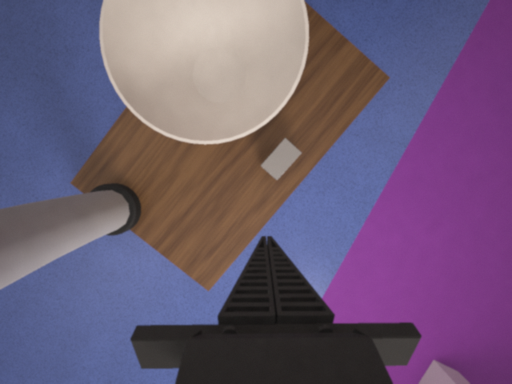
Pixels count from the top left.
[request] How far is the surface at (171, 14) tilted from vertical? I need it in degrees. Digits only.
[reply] 38
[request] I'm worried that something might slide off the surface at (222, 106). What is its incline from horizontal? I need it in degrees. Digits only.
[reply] 45
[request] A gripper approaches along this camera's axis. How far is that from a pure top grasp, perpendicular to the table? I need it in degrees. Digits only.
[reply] 6
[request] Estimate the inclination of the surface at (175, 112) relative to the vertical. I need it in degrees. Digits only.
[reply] 37
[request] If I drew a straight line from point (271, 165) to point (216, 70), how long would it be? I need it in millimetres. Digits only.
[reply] 187
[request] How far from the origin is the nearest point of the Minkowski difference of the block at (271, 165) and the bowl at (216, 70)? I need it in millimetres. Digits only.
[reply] 51
